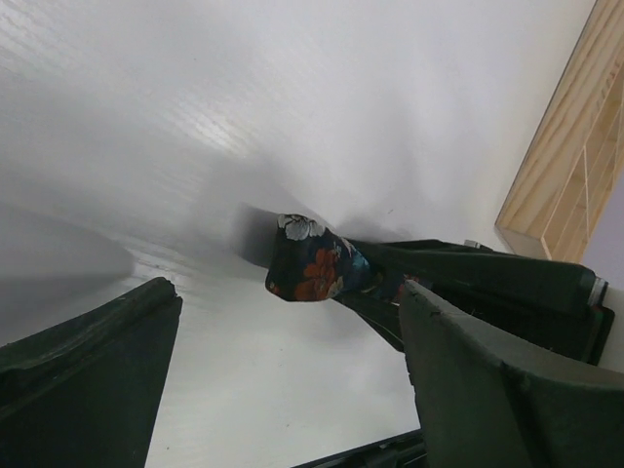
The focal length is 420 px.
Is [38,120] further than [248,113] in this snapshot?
No

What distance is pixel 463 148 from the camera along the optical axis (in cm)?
34.0

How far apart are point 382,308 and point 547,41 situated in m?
0.340

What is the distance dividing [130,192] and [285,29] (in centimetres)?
8.7

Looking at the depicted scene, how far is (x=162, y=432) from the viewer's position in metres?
0.190

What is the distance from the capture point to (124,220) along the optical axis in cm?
14.2

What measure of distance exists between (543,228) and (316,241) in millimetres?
364

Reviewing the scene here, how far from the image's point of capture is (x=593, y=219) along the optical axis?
750 mm

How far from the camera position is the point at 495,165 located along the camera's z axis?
1.357 feet

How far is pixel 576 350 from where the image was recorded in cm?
18.5

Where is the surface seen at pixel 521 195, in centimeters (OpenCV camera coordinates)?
(22.9, -4.2, 47.0)

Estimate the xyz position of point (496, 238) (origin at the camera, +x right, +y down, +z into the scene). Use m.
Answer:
(0.216, 0.005, 0.500)

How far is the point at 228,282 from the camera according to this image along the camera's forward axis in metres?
0.190

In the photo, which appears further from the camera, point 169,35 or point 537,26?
point 537,26

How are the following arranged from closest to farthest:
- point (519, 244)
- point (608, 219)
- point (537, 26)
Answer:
point (537, 26) < point (519, 244) < point (608, 219)

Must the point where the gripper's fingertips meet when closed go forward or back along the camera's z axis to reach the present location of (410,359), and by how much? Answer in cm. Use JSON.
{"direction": "back", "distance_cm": 1.8}

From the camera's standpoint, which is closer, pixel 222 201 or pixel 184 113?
pixel 184 113

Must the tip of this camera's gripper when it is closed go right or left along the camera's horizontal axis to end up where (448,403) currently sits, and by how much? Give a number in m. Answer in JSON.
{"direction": "right", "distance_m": 0.040}

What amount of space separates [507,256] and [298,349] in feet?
0.420

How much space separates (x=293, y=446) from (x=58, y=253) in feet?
0.741

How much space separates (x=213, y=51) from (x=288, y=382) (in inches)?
7.55

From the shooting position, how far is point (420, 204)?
0.314 meters

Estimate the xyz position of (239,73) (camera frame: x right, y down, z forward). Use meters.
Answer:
(-0.027, -0.060, 0.157)

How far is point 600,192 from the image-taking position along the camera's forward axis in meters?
0.693

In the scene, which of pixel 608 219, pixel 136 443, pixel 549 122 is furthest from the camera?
pixel 608 219

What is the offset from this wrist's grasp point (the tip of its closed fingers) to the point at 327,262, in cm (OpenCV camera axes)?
(1.5, -0.6, 3.8)

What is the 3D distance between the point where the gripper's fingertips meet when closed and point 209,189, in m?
0.050
